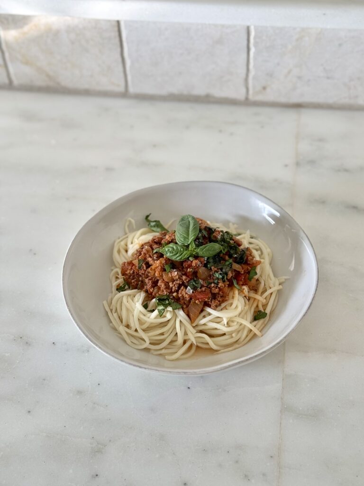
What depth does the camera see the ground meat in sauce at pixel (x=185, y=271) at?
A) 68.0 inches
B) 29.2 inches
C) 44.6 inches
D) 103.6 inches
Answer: B
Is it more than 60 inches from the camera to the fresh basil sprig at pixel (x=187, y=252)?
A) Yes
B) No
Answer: B
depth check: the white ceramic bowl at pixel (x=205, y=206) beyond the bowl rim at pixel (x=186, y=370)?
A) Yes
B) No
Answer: A
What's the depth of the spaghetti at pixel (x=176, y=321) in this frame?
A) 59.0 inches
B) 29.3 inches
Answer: B
